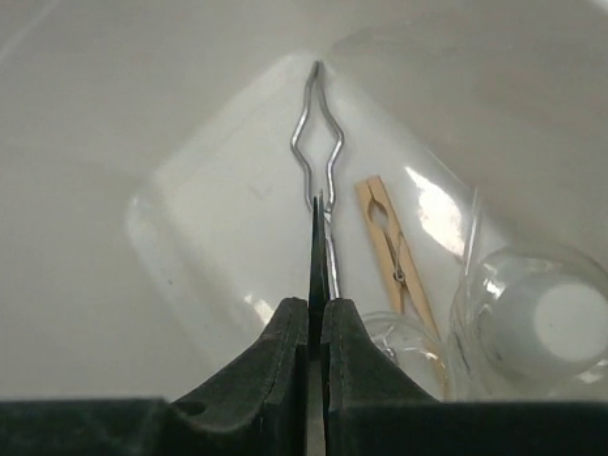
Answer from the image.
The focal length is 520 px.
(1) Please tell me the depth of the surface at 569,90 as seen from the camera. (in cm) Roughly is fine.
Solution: The camera is 15 cm from the surface at 569,90.
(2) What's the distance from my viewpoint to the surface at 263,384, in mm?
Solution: Approximately 84 mm.
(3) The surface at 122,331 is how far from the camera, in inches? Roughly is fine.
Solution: Roughly 12 in.
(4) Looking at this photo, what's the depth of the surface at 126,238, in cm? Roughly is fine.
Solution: Maybe 36 cm.
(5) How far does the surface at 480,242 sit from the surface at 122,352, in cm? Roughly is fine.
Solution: Roughly 21 cm in a straight line.
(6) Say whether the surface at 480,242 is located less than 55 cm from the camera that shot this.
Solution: yes
